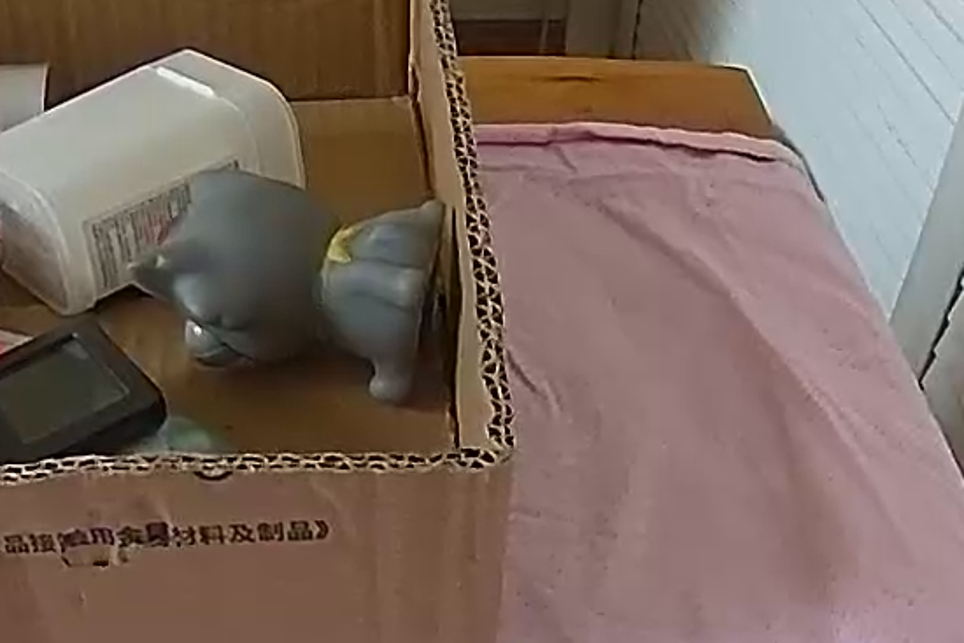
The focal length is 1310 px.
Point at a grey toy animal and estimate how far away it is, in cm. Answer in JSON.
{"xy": [305, 291], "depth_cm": 31.9}
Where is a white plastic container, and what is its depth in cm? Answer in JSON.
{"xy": [139, 169], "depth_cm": 35.2}
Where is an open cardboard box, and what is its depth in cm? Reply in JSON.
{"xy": [25, 598], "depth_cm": 26.9}
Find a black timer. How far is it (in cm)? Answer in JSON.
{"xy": [25, 405], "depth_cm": 31.1}
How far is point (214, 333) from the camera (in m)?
0.324
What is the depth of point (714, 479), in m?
0.342
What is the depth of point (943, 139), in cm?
71.1
